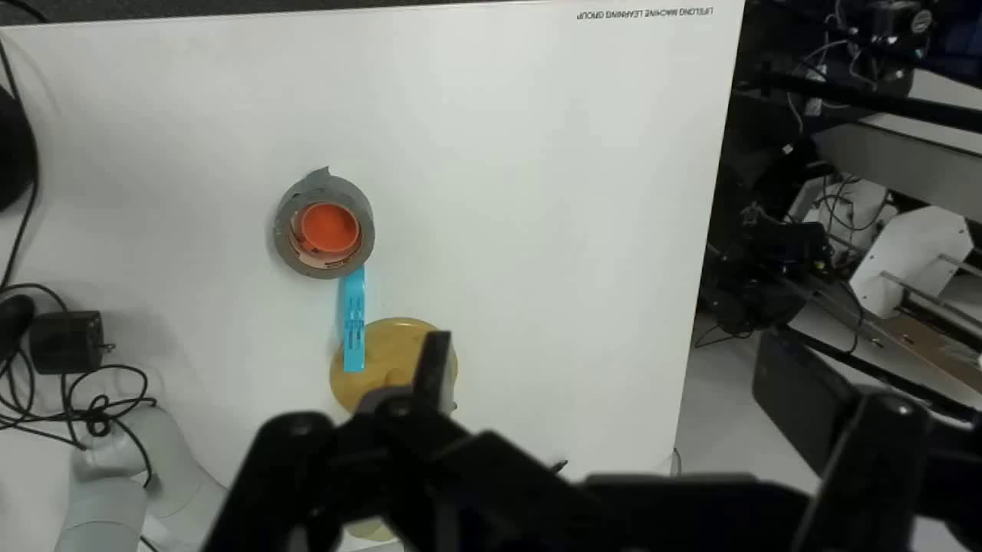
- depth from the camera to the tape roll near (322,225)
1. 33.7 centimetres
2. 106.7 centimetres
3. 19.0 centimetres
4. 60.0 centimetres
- 4. 60.0 centimetres
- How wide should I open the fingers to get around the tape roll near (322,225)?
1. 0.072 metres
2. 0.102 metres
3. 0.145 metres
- 2. 0.102 metres
